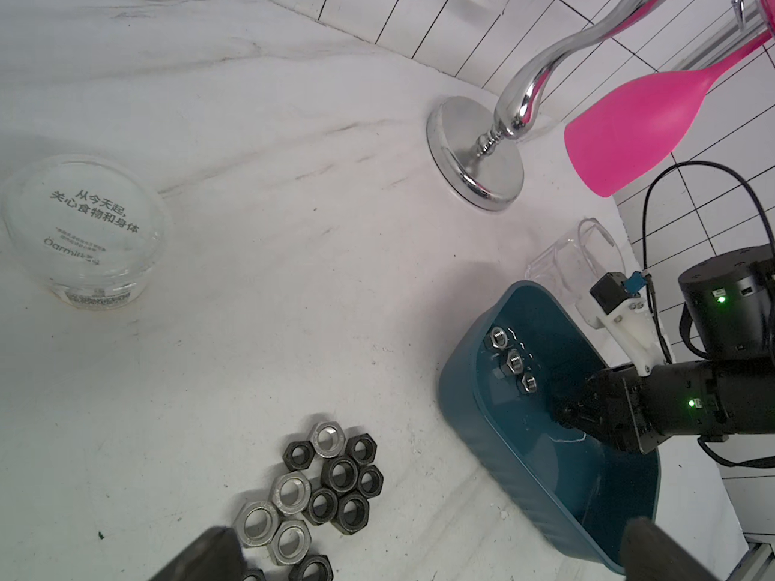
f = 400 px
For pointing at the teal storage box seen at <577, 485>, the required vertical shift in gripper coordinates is down.
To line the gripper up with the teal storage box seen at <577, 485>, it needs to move 165 millimetres right.
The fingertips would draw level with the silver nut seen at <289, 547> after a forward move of 106 millimetres.
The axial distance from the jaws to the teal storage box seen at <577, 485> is 238 millimetres.
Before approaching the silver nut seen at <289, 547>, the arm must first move 84 millimetres left and 158 millimetres down.
